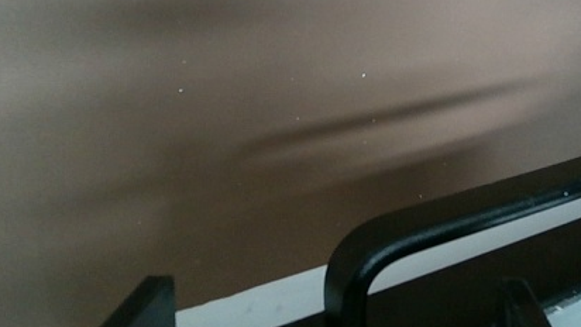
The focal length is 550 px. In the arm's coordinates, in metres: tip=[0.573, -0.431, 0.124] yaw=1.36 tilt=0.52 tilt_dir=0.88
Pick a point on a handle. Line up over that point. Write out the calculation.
Handle: pixel (536, 203)
Going straight down, the gripper lands at: (336, 290)
Offset right in the image ≈ 0.056 m
Offset up in the image ≈ 0.025 m
Image right, in the arm's axes = (cos(yaw), sin(yaw)) = (cos(1.36), sin(1.36)) = (0.209, 0.978)
Image up, in the arm's axes = (-sin(yaw), cos(yaw)) = (-0.978, 0.209)
Move = offset right × image right + offset up × image up = 0.056 × (0.209, 0.978) + 0.025 × (-0.978, 0.209) = (-0.013, 0.060) m
Target = tip + move = (0.573, -0.431) + (-0.013, 0.060) = (0.560, -0.371) m
Distance to move = √((-0.013)² + 0.060²) = 0.061 m
Lined up to begin with (within 0.02 m)? 0.061 ≥ 0.02, so no
